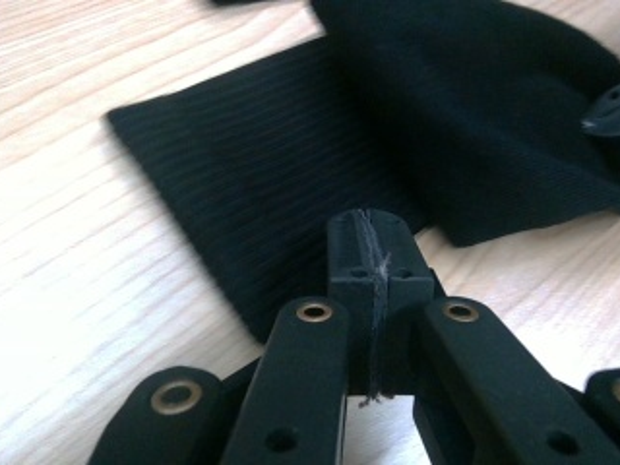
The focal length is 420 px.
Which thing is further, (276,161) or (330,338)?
(276,161)

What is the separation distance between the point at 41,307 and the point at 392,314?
8.2cm

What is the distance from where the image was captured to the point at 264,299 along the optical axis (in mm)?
103

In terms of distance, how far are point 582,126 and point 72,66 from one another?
0.160 metres

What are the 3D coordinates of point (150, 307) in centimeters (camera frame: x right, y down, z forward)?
(-3.9, 1.8, 10.3)

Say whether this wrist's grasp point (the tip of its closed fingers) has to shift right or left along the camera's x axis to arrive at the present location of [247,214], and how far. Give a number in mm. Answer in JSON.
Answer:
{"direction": "left", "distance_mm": 30}

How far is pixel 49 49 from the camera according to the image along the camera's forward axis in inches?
5.23

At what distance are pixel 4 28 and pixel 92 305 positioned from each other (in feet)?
0.322

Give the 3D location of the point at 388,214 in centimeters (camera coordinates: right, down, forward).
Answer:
(1.8, -0.4, 9.8)

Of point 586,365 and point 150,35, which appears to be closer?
point 586,365

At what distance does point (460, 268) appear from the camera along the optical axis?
117mm

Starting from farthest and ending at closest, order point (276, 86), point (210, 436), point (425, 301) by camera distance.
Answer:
point (276, 86) > point (425, 301) > point (210, 436)

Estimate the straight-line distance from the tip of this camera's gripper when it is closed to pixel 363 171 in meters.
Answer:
0.029

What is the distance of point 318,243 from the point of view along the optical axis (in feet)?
0.323

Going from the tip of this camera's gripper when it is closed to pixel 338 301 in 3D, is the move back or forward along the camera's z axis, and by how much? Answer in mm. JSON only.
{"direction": "back", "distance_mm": 36}

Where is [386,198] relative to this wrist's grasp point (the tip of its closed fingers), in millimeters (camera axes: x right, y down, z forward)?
(8, -17, 5)

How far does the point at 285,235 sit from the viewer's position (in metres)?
0.098

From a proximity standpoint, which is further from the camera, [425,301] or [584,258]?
[584,258]

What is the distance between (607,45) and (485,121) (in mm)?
97

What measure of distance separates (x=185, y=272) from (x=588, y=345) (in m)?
0.110

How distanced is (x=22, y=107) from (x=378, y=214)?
107 mm

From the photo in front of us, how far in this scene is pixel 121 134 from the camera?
4.72 inches

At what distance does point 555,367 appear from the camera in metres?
0.108

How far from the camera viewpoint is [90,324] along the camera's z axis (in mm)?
100

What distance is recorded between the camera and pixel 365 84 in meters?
0.126

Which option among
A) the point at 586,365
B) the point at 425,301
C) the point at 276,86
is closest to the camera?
the point at 425,301

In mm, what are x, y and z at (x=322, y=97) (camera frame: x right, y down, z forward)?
(4, -43, 134)
